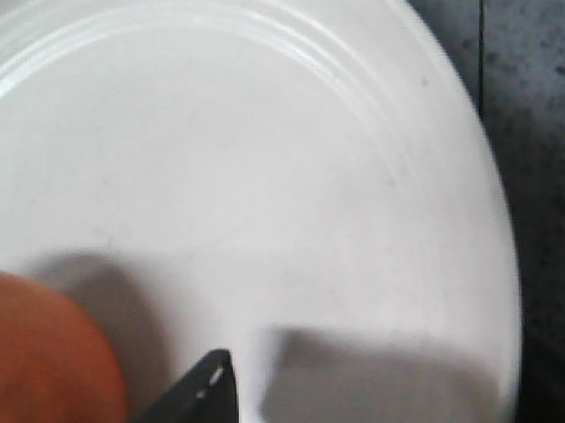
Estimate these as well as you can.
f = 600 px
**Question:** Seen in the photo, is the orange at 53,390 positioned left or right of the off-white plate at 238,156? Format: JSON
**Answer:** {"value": "left"}

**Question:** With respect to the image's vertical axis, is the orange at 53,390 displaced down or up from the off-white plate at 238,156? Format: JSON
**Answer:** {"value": "down"}

